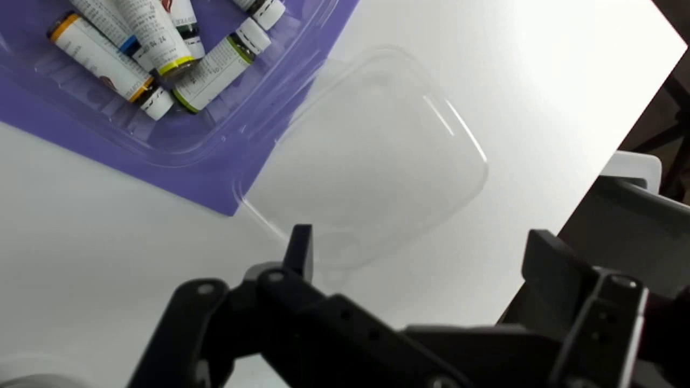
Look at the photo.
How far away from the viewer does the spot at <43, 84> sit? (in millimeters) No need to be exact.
Approx. 263 millimetres.
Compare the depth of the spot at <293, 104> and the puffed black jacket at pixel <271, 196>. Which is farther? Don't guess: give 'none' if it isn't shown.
none
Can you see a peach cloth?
No.
